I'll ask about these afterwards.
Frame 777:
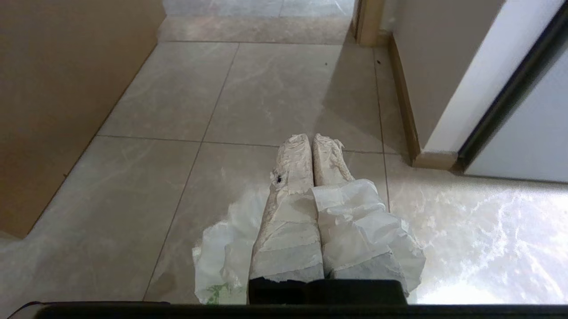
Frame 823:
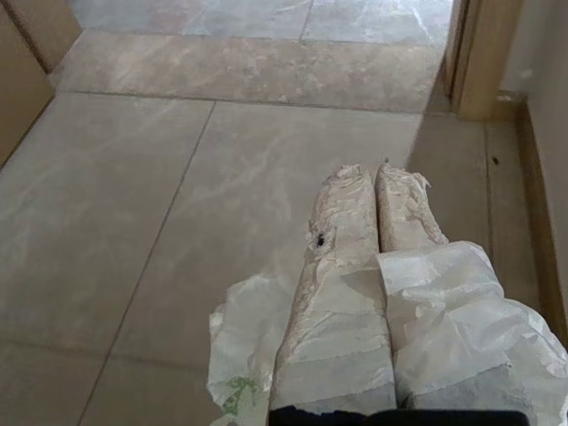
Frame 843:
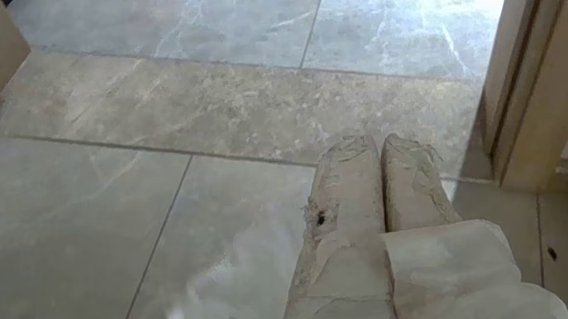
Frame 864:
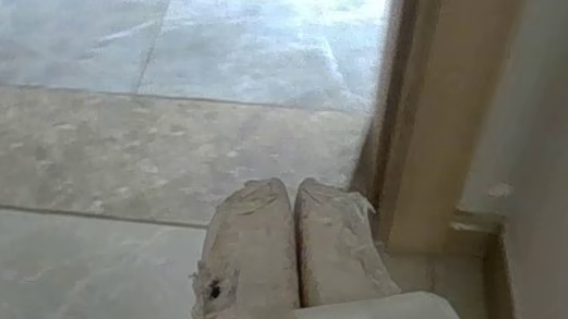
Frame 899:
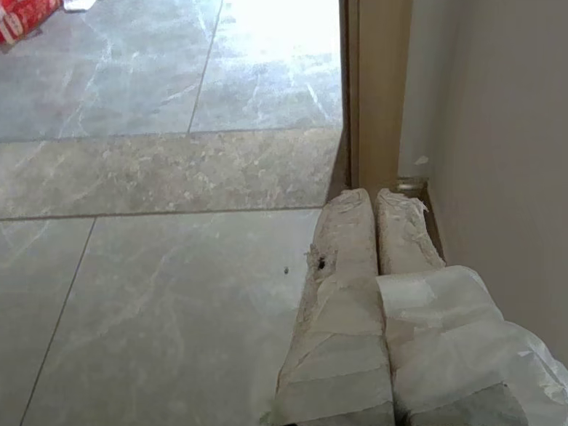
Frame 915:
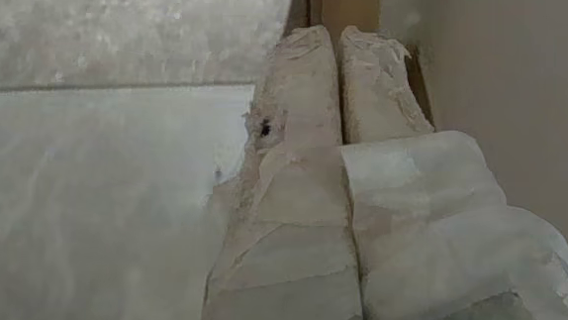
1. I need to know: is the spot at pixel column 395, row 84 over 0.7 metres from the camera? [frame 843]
yes
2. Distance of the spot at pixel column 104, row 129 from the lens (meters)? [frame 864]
approx. 1.058 metres
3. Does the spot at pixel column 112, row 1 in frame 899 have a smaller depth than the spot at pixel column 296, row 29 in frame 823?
no
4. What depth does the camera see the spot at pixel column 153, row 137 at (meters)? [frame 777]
approx. 1.005 metres
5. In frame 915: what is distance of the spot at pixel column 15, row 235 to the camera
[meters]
approx. 0.818 metres
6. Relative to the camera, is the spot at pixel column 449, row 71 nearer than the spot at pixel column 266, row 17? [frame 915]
yes
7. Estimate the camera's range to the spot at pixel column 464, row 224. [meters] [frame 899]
approx. 0.649 metres
